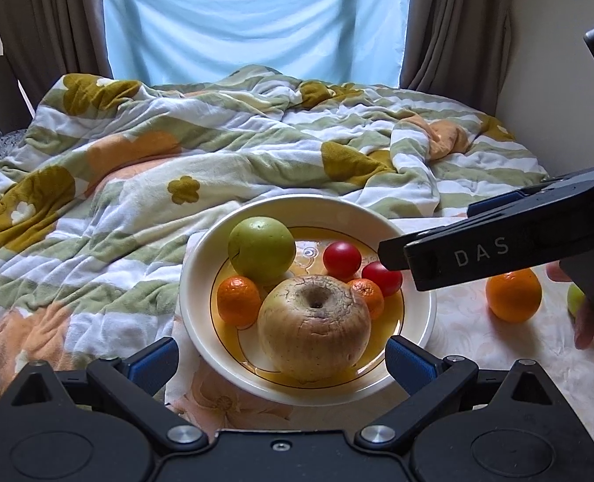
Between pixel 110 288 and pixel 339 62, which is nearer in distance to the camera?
pixel 110 288

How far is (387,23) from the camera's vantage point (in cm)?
118.2

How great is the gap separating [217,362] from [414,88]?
1.438m

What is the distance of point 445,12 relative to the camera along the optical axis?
0.966m

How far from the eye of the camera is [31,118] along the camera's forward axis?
99.4 centimetres

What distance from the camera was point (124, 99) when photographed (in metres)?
0.728

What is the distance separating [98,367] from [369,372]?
0.170 metres

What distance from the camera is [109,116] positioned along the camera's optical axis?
2.382 feet

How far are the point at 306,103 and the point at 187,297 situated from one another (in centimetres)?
90.6

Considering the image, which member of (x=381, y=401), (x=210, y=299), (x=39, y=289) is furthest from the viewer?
(x=39, y=289)

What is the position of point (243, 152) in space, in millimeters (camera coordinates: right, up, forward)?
(-110, 188, 672)

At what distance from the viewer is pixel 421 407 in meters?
0.069

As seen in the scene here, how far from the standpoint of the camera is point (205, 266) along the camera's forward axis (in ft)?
0.851

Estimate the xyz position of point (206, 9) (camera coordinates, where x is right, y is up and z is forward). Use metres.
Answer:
(-0.353, 0.961, 1.060)

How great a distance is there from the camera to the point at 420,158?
0.698 metres

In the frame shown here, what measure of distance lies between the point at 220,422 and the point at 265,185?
0.527 metres

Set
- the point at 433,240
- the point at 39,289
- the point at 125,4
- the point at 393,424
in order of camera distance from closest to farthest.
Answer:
the point at 393,424 → the point at 433,240 → the point at 39,289 → the point at 125,4

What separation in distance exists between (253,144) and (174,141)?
0.191 metres

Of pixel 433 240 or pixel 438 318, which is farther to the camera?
pixel 438 318

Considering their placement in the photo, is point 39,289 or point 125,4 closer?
point 39,289

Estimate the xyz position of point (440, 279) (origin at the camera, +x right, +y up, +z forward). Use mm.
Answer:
(70, -18, 149)

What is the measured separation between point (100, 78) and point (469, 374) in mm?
1072

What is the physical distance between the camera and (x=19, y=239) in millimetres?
530
